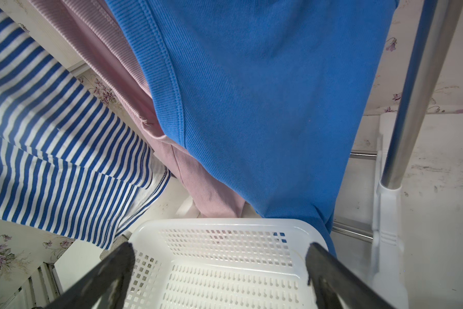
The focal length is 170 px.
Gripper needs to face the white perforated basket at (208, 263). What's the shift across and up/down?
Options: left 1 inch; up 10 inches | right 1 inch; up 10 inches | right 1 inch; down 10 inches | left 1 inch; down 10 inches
left 1 inch; down 10 inches
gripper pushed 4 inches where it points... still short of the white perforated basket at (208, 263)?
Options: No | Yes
Yes
